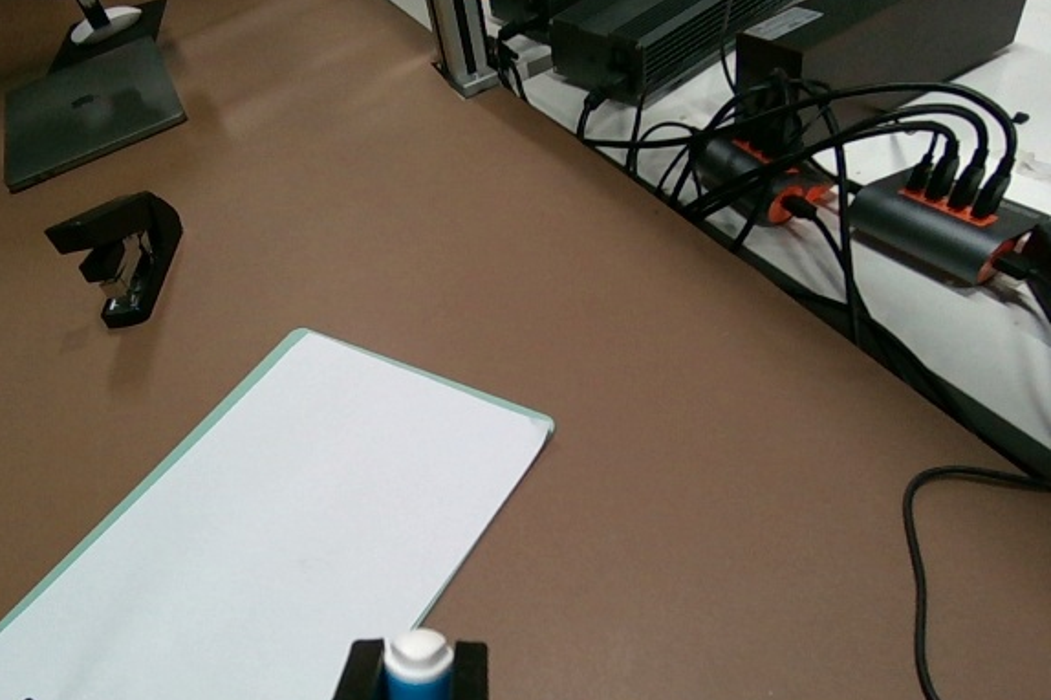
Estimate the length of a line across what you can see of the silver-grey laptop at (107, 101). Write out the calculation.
True size ≈ 21.2 cm
Endpoints: (5, 144), (167, 76)
Apparent size = sqrt((167 - 5)^2 + (144 - 76)^2) = 176 px
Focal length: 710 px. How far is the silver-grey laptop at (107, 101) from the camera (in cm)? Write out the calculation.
Depth = focal length * true size / apparent size = 710 * 21.2 / 176 = 85.5 cm
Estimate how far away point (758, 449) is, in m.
0.38
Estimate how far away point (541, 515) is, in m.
0.38
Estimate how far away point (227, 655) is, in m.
0.36
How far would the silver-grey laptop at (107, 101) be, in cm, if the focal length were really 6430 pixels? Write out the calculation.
Depth = focal length * true size / apparent size = 6430 * 21.2 / 176 = 774.5 cm
